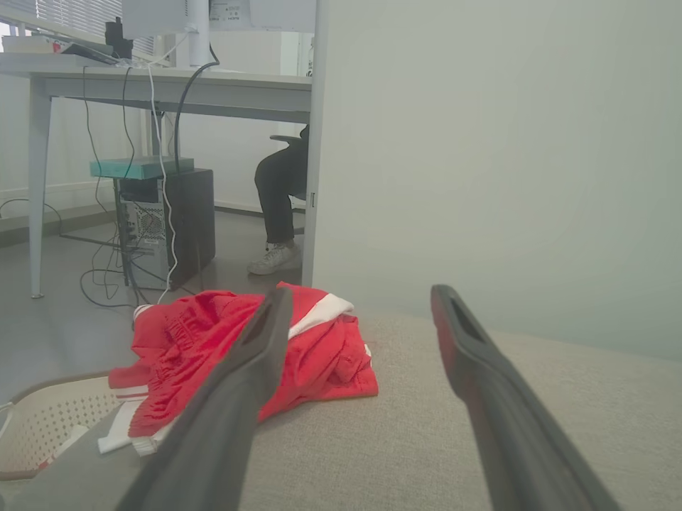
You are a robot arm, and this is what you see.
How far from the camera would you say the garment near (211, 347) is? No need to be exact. 295 mm.
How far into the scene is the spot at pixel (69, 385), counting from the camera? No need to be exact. The camera is 651 mm from the spot at pixel (69, 385).
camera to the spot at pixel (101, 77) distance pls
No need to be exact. It's about 962 mm away.
